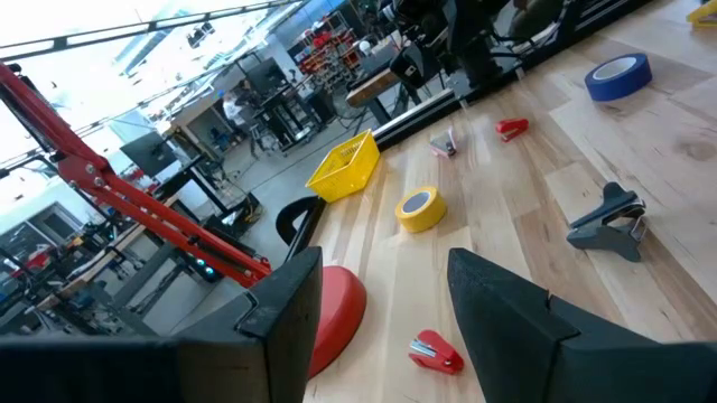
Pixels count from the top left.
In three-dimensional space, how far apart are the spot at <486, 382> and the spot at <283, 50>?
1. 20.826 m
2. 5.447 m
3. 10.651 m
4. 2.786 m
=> 2
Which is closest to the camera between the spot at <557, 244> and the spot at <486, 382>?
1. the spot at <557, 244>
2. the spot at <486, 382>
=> 2
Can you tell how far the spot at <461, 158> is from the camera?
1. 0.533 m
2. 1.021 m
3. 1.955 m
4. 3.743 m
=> 1
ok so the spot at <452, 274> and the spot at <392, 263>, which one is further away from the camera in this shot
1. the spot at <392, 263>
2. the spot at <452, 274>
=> 1
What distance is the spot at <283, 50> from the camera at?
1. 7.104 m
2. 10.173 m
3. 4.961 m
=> 3
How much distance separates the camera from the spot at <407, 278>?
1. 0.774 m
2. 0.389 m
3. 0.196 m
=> 2
